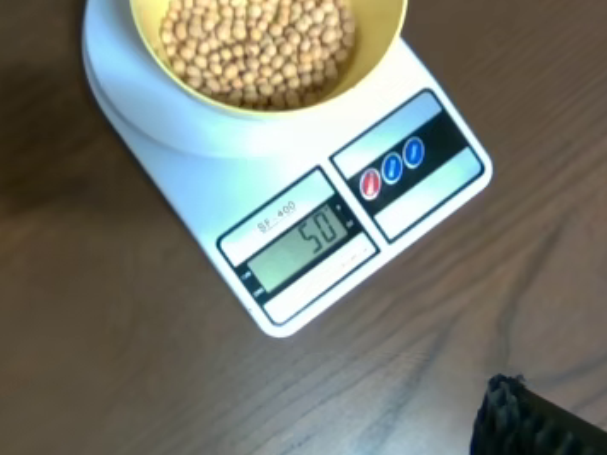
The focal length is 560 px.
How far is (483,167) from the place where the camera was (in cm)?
31.1

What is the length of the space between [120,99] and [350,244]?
137 millimetres

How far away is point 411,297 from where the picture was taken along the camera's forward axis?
12.29 inches

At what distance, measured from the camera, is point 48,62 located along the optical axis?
29.6 cm

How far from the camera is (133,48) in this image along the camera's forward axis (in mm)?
267

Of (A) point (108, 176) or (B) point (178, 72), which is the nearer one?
(B) point (178, 72)

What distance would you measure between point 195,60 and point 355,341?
0.547 ft

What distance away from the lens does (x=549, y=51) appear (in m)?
0.346

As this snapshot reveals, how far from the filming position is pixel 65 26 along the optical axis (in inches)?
11.81

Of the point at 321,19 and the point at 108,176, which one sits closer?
the point at 321,19

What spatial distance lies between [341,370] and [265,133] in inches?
5.15

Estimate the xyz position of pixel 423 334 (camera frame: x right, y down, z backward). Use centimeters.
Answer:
(6.3, 5.7, -31.1)

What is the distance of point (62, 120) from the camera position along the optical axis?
293 mm

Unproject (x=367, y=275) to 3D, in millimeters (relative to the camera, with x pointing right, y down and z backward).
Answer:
(31, 24, -294)

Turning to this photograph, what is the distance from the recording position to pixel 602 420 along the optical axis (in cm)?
32.2

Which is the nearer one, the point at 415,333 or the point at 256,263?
the point at 256,263

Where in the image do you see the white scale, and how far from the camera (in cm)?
[415,195], 30.2 cm

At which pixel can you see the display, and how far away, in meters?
(300, 236), 0.287 meters

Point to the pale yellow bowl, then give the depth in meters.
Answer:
(266, 14), 0.270 meters

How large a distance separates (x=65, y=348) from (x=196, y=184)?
0.111 m
